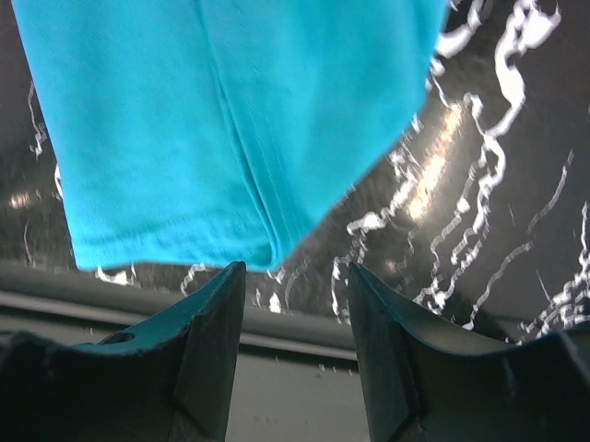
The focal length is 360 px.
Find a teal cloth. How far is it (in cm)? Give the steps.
Location: (212, 123)
Edge pixels: (50, 135), (399, 135)
Span in pixels = 399 - 50 = 349 px
Actual span ≈ 18.2 cm
Distance from the camera = focal length · actual span / span in pixels = 360 · 18.2 / 349 = 18.8 cm
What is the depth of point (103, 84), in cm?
17.5
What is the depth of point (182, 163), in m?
0.192
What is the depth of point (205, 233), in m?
0.211
